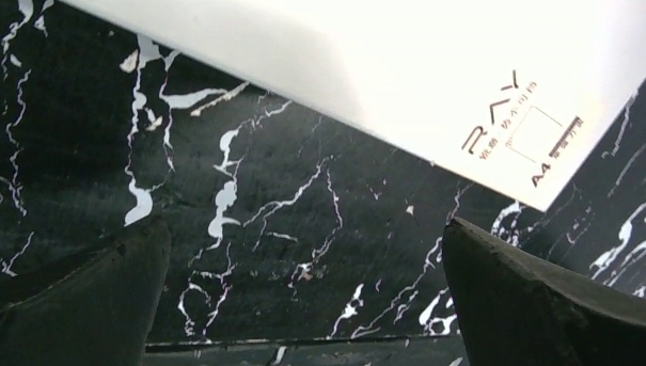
the folder at (348, 6) depth value:
146 mm
the spot at pixel (195, 249) / the folder at (348, 6) distance:
118 mm
nearer to lens (the spot at pixel (111, 186) / the spot at pixel (195, 249)):
the spot at pixel (111, 186)
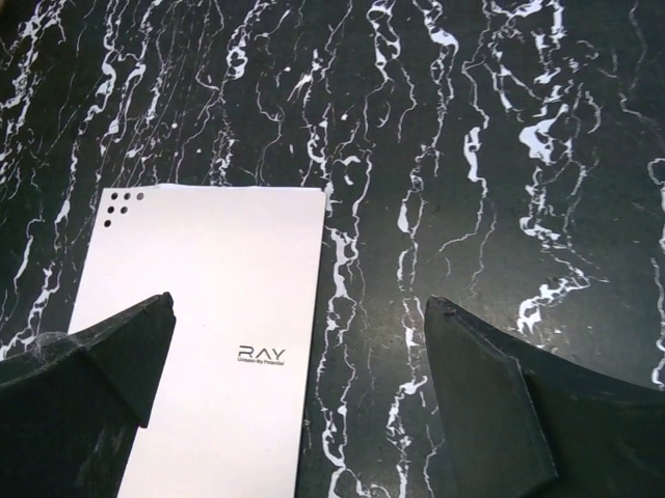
the folder at (211, 312) depth value:
404 mm
the folder at (211, 312) / the spot at pixel (475, 353) distance:
335 mm
nearer to lens (the spot at pixel (308, 296) / the spot at pixel (112, 175)):
the spot at pixel (308, 296)
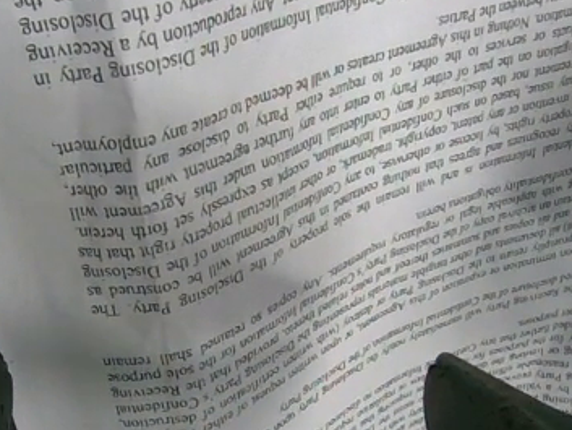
the spot at pixel (519, 326) depth value:
223 mm
the sheet at (331, 176) / the spot at pixel (459, 124) distance:
38 mm
nearer to lens (the sheet at (331, 176) / the spot at pixel (18, 335)):
the spot at pixel (18, 335)
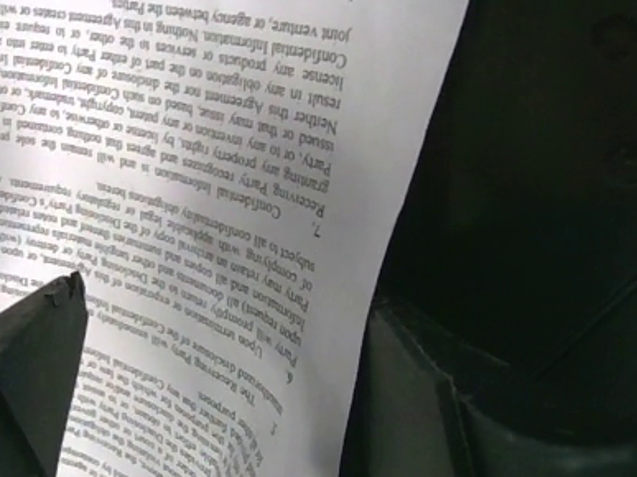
the sheet at (178, 87) depth value:
164 mm
the sheet at (178, 87) / the spot at pixel (254, 247) distance:
41 mm
nearer to lens (the spot at pixel (40, 446) / the spot at pixel (402, 231)):
the spot at pixel (40, 446)
